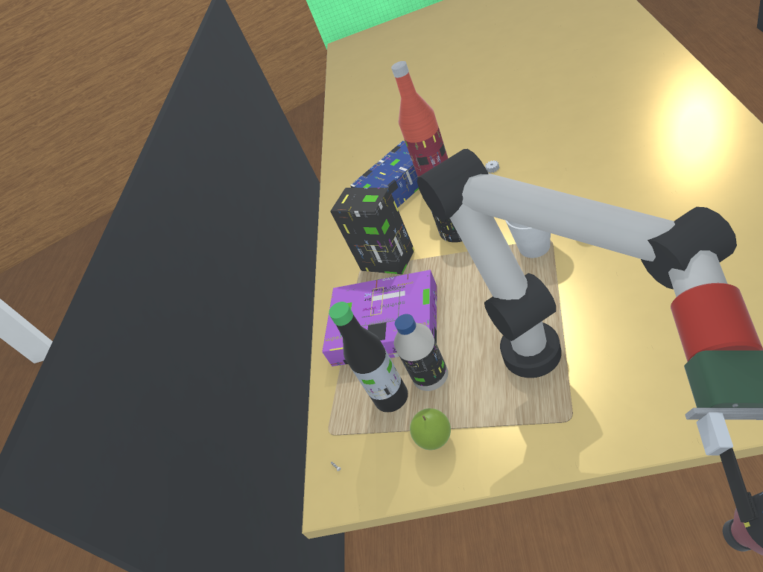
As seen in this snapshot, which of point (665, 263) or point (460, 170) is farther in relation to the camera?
point (460, 170)

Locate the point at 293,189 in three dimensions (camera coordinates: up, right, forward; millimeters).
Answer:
(367, -333, 2162)

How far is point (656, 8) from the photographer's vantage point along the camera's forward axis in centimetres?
316.6

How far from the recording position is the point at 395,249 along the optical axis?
1.101m

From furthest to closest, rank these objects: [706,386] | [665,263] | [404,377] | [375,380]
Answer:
[404,377] > [375,380] > [665,263] > [706,386]

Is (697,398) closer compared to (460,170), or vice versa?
(697,398)

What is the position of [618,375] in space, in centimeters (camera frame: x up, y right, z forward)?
(-13.3, 35.1, 84.2)

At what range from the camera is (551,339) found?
2.881 feet

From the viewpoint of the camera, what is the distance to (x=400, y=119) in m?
1.155

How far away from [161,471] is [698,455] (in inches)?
33.43

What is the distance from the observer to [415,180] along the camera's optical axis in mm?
1294

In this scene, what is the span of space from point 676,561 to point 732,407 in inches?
42.75

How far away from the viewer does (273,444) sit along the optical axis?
4.738ft

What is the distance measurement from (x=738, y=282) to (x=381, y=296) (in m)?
0.578

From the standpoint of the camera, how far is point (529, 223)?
732mm

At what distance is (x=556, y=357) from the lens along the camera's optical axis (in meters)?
0.869

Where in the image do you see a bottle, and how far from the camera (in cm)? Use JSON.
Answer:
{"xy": [369, 360], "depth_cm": 83.4}

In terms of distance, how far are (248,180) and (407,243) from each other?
0.801 m
